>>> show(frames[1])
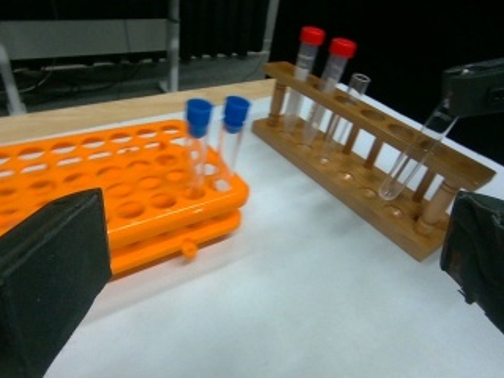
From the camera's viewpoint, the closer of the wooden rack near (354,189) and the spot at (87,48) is the wooden rack near (354,189).
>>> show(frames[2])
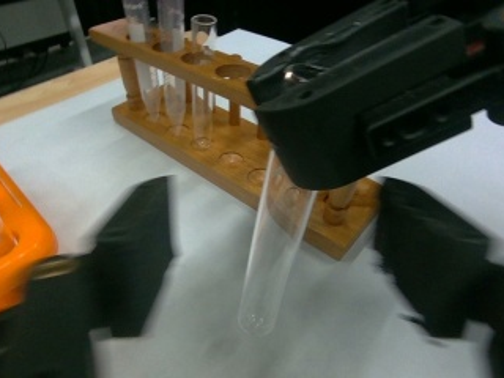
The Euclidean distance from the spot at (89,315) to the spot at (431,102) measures 7.4 centimeters.
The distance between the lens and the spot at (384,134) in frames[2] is 7.1 centimeters.
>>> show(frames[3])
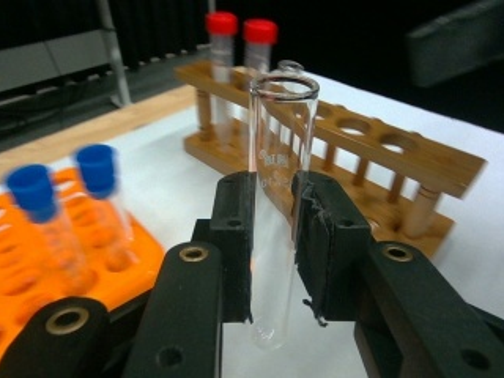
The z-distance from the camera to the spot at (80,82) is 201.2 centimeters.
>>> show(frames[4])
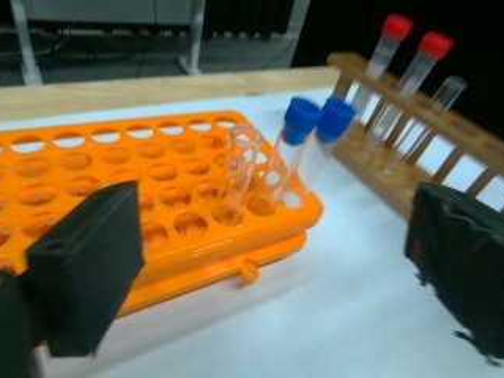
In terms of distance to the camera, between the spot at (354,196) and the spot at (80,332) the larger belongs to the spot at (354,196).
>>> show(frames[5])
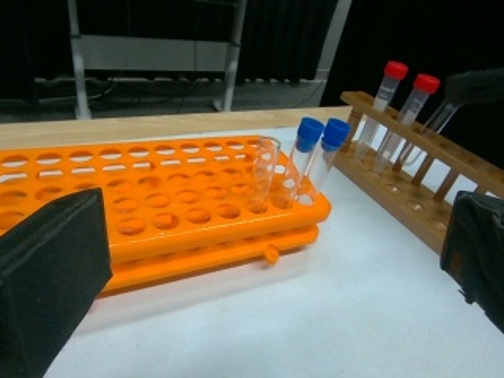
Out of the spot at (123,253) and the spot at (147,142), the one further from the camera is the spot at (147,142).
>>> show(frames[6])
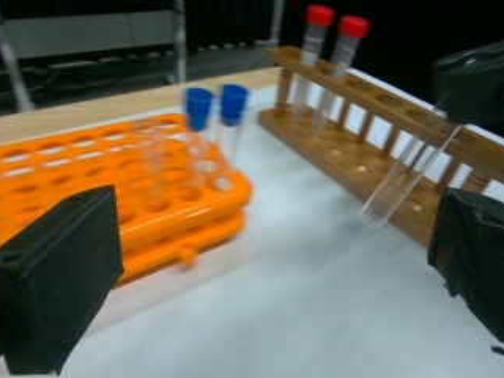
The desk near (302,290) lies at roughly 23.1 centimeters from the camera.
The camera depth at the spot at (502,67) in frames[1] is 20.3 centimeters.
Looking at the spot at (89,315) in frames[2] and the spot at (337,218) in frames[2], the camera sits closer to the spot at (89,315) in frames[2].
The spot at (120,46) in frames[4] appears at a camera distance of 186.8 centimeters.
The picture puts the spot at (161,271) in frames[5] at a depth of 22.8 centimeters.
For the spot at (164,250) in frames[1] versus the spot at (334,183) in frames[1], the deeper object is the spot at (334,183) in frames[1].
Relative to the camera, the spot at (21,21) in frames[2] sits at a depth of 138.8 centimeters.
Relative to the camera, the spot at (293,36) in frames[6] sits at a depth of 140.6 centimeters.
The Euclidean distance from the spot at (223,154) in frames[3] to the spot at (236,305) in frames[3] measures 24.3 centimeters.
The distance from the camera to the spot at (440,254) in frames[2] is 6.9 centimeters.
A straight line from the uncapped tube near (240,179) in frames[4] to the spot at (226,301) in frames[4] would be 7.9 centimeters long.
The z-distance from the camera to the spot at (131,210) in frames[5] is 22.8 centimeters.
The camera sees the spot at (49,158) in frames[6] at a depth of 23.4 centimeters.
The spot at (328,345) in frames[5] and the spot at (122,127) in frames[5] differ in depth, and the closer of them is the spot at (328,345) in frames[5].
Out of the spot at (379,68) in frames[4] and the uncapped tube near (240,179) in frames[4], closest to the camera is the uncapped tube near (240,179) in frames[4].
